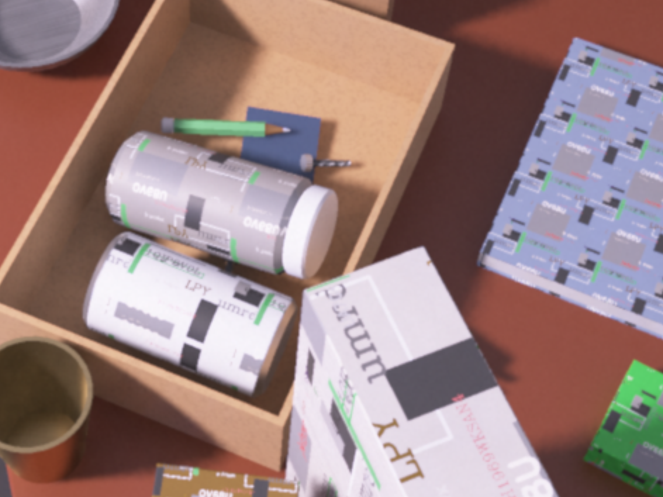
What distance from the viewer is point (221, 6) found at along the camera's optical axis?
3.505 ft

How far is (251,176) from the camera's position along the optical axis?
3.119ft

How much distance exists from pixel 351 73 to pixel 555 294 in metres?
0.217

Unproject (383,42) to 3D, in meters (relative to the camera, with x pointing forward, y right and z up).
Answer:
(1.033, 0.036, 0.141)

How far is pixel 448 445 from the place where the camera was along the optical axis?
2.070 feet

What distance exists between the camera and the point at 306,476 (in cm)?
81.1

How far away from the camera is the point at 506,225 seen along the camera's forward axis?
1.013m

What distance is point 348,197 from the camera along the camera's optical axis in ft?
3.394

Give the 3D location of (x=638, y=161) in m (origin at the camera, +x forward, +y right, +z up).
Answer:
(1.044, 0.210, 0.060)

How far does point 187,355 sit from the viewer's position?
2.995 feet

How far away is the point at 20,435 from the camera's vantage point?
93.5 cm

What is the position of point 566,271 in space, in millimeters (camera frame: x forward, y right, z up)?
(999, 155, -15)

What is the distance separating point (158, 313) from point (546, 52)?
378 millimetres

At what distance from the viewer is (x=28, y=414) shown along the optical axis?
3.091 ft

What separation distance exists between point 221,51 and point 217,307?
0.256 meters
